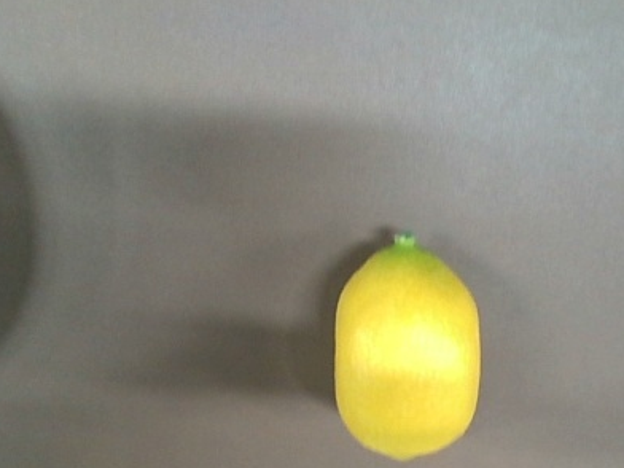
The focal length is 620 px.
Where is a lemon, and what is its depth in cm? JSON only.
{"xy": [408, 336], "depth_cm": 21.7}
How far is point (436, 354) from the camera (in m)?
0.217
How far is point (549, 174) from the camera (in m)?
0.253
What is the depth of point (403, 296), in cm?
22.0
